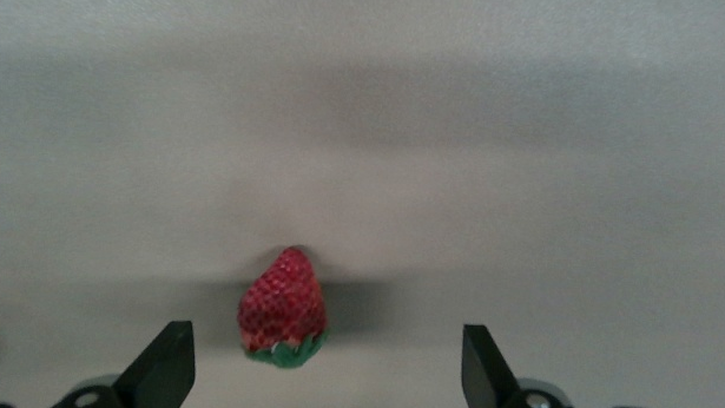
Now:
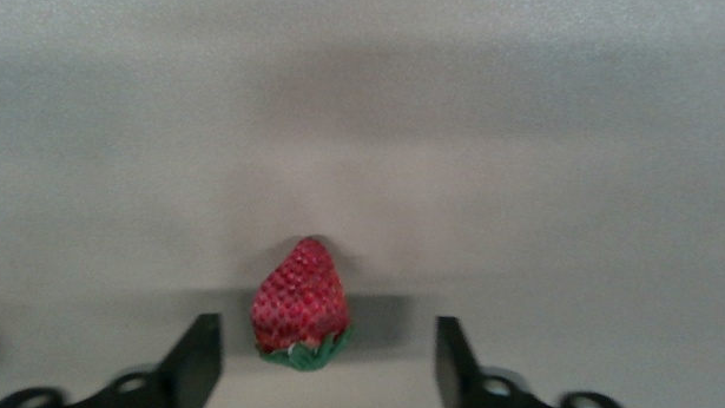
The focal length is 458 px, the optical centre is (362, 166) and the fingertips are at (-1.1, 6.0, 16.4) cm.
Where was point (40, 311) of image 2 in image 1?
[37, 311]
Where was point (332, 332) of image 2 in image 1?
[311, 333]
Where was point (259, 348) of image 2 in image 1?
[245, 347]
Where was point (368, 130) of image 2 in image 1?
[359, 140]
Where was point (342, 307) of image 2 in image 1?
[321, 310]
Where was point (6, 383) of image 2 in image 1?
out of view
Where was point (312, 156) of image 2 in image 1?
[303, 162]
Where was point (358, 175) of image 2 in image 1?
[347, 180]
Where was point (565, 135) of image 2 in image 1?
[550, 146]
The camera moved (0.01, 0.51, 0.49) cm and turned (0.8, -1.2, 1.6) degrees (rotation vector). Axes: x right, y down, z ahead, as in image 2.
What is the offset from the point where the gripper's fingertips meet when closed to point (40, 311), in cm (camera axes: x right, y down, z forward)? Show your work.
Match in image 1: (37, 311)
Lens distortion: small, but there's too little parallax to triangulate reliably
Depth: about 15.6 cm
Right of the camera = (x - centre x) * depth / focal length = (40 - 362) * 15.6 / 458 = -11.0 cm
Down from the camera = (y - centre y) * depth / focal length = (311 - 166) * 15.6 / 458 = 4.9 cm
Offset = (right, down, depth) - fingertips = (-11.0, 4.9, 15.6) - (-1.1, 6.0, 16.4) = (-9.9, -1.1, -0.8) cm
Between the fingers? no
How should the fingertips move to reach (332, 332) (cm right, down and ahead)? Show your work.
Match in image 1: (311, 333)
Lens distortion: small
With the camera's turn undone = (311, 333) rotated by (-0.8, 1.2, -1.6) degrees = (325, 341)
Shift in y = 341 - 332 = 9 px, too small to triangulate
Depth: about 14.2 cm
Right of the camera = (x - centre x) * depth / focal length = (332 - 362) * 14.2 / 458 = -0.9 cm
Down from the camera = (y - centre y) * depth / focal length = (332 - 166) * 14.2 / 458 = 5.1 cm
Offset = (right, down, depth) - fingertips = (-0.9, 5.1, 14.2) - (-1.1, 6.0, 16.4) = (0.2, -0.9, -2.2) cm
Between the fingers? maybe
